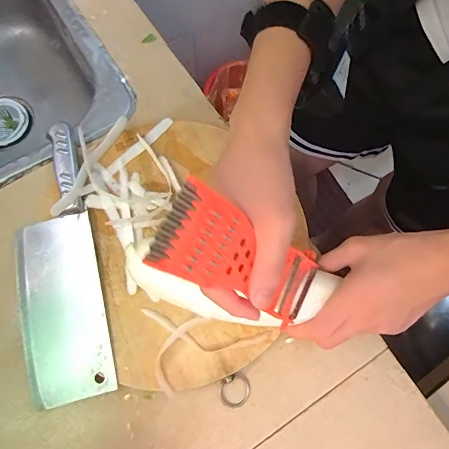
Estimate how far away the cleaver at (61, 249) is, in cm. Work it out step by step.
Opposite edges: (51, 126), (97, 395)
Physical size ≈ 28.3 cm
Size in the image = √((97 - 51)² + (395 - 126)²) = 273 px
Focal length ≈ 360 px
Distance = focal length · physical size / size in the image = 360 · 28.3 / 273 = 37.3 cm
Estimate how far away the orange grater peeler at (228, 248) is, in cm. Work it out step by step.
Opposite edges: (161, 222), (307, 291)
Physical size ≈ 11.7 cm
Size in the image = √((307 - 161)² + (291 - 222)²) = 161 px
Distance = focal length · physical size / size in the image = 360 · 11.7 / 161 = 26.2 cm
